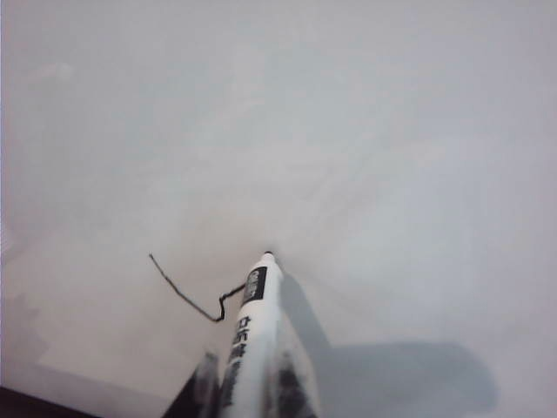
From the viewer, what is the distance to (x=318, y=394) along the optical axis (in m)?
0.236

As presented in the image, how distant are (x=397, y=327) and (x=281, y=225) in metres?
0.071

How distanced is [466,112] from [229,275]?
0.467 feet

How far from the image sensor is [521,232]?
0.451 feet

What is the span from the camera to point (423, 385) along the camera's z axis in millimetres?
198

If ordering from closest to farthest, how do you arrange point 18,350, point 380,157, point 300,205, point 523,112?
point 523,112
point 380,157
point 300,205
point 18,350

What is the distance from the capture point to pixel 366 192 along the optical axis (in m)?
0.158

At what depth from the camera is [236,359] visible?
10.2cm

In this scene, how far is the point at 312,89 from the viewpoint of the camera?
14.7cm

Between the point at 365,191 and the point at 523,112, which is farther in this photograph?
the point at 365,191

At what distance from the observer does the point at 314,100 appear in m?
0.148

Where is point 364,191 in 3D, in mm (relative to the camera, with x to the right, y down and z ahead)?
(32, -7, 158)

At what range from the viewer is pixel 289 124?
15.7 centimetres

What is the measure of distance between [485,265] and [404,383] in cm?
8.7

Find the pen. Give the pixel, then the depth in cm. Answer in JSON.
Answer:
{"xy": [252, 331], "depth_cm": 11.2}

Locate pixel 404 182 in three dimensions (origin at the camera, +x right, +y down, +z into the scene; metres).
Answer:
(0.046, -0.010, 0.150)

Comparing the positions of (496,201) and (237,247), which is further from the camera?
(237,247)

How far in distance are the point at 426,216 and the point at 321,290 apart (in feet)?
0.214
